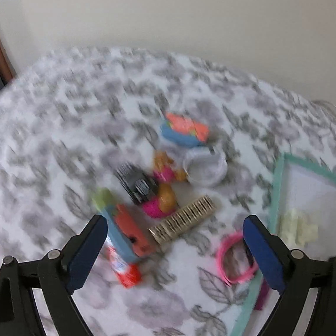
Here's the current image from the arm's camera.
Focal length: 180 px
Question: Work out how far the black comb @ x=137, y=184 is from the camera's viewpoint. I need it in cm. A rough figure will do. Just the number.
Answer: 19

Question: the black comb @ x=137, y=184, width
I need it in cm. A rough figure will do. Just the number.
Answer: 3

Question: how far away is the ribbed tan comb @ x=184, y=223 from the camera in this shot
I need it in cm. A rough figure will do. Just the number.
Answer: 20

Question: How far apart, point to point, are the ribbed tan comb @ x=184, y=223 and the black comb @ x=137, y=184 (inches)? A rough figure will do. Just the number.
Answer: 3

